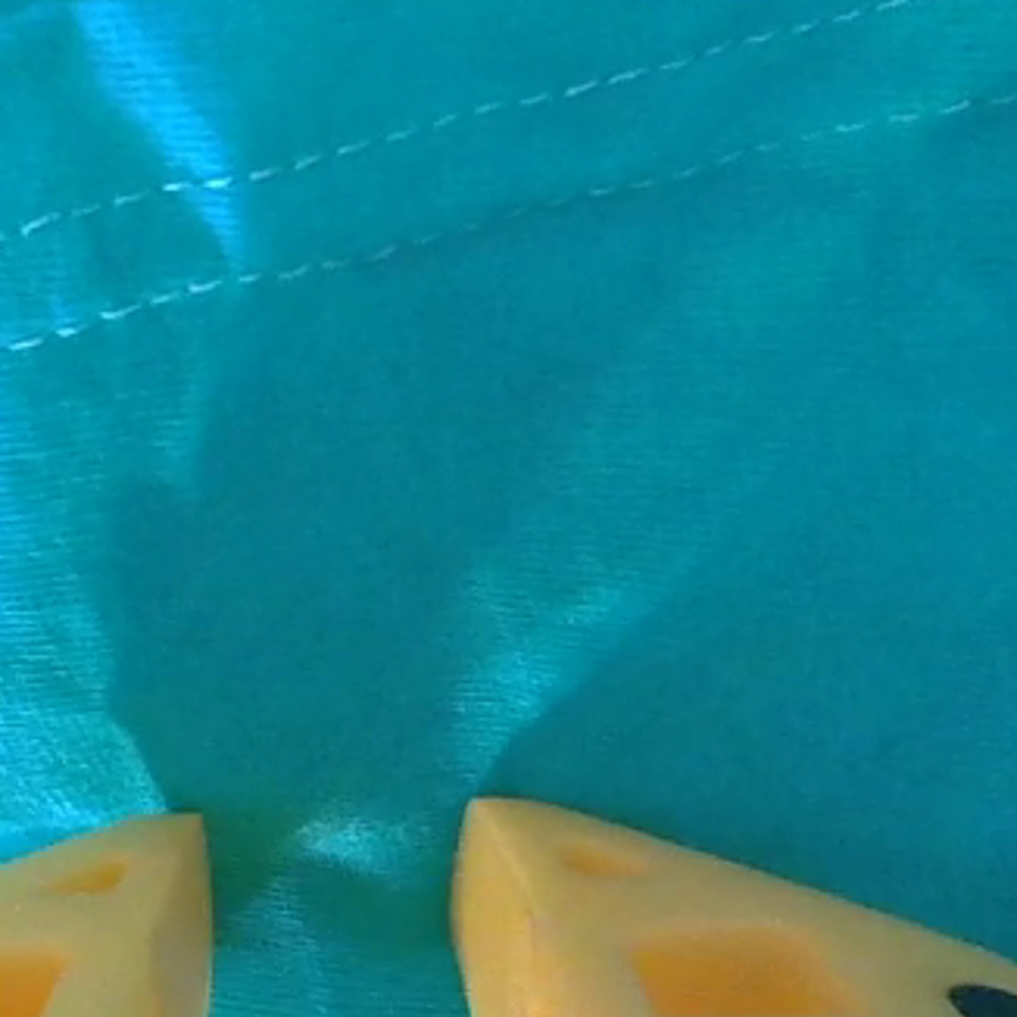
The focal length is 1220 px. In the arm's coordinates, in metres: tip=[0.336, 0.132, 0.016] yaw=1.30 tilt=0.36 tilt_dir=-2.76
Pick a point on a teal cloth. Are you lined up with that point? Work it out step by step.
Teal cloth: at (297, 248)
Where the gripper would land: (345, 865)
Offset right in the picture ≈ -0.002 m
Offset up in the picture ≈ 0.047 m
Picture right, in the arm's axes = (cos(yaw), sin(yaw)) = (cos(1.30), sin(1.30)) = (0.267, 0.964)
Picture up, in the arm's axes = (-sin(yaw), cos(yaw)) = (-0.964, 0.267)
Move = offset right × picture right + offset up × picture up = -0.002 × (0.267, 0.964) + 0.047 × (-0.964, 0.267) = (-0.046, 0.011) m
Goal = tip + move = (0.336, 0.132) + (-0.046, 0.011) = (0.290, 0.143) m
Distance to move = √((-0.046)² + 0.011²) = 0.047 m
Lined up (within 0.02 m)? 0.047 ≥ 0.02, so no
